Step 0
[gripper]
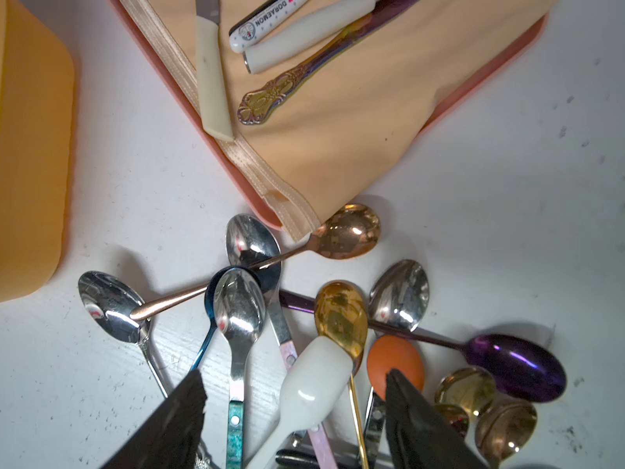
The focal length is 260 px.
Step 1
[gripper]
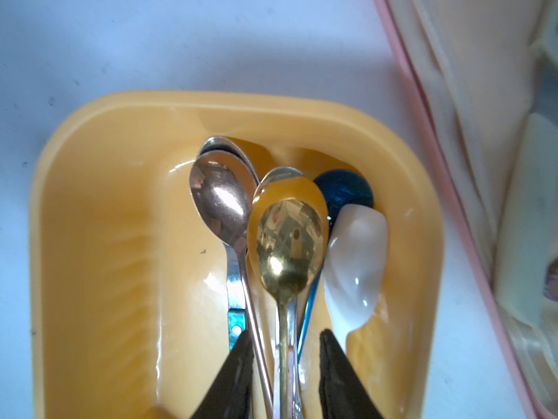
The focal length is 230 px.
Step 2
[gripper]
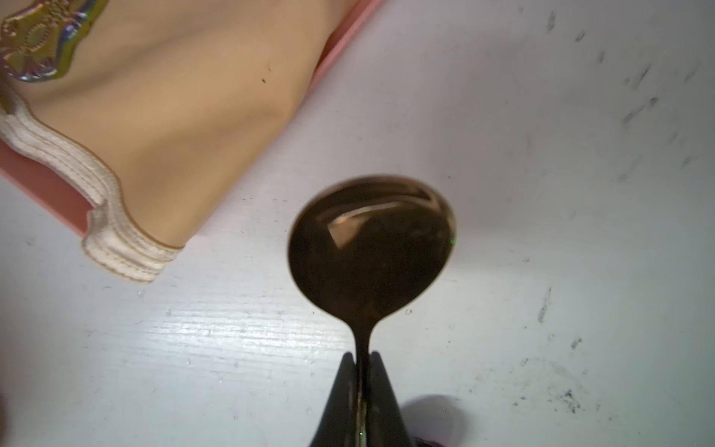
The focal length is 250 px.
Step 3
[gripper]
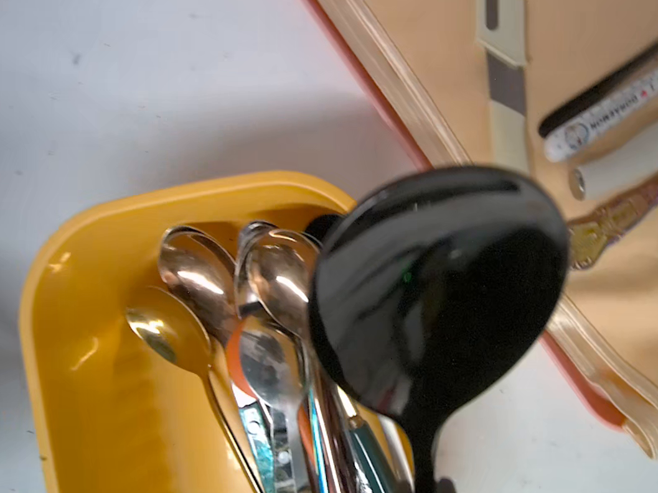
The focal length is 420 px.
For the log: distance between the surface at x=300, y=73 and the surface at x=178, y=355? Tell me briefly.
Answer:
About 6.2 inches.
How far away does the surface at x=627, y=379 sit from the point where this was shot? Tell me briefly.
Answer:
Roughly 7.3 inches.
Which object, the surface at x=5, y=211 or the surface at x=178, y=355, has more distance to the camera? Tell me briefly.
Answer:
I'd go with the surface at x=5, y=211.
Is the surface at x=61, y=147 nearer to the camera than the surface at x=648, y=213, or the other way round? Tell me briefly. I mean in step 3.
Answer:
The surface at x=648, y=213.
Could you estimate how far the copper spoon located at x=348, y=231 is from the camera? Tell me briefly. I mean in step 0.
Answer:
7.6 inches from the camera.
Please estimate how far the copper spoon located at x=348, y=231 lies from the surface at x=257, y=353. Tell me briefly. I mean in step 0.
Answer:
Best guess: 4.6 inches.
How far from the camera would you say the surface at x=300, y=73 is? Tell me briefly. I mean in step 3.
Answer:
It's roughly 9.8 inches from the lens.
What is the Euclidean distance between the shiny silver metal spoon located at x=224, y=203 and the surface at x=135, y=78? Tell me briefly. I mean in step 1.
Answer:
It comes to 4.2 inches.
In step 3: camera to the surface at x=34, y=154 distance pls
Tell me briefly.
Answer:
11.1 inches from the camera.
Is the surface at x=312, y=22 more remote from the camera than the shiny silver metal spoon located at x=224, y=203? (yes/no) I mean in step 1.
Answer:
yes
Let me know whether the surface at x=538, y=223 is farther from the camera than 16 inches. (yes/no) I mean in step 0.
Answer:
no
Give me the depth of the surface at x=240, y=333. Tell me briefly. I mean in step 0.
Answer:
It's about 7.7 inches away.
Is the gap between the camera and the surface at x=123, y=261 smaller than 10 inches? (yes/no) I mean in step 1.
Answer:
yes
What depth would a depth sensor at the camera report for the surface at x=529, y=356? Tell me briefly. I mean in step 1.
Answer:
The surface at x=529, y=356 sits about 5.4 inches away.
